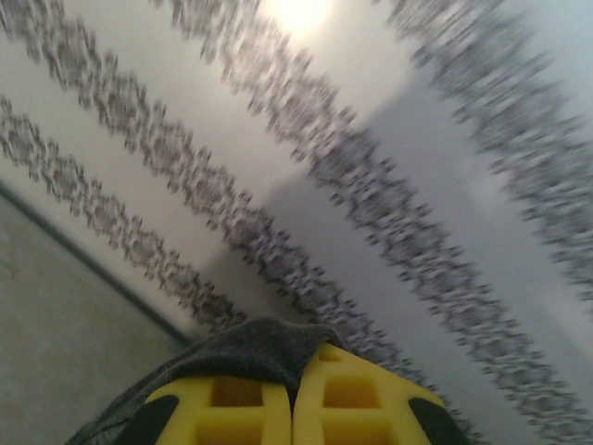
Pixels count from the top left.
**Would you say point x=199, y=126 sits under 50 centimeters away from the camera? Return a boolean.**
true

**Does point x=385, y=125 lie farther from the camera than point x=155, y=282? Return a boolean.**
false

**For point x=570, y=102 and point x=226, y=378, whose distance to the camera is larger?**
point x=570, y=102

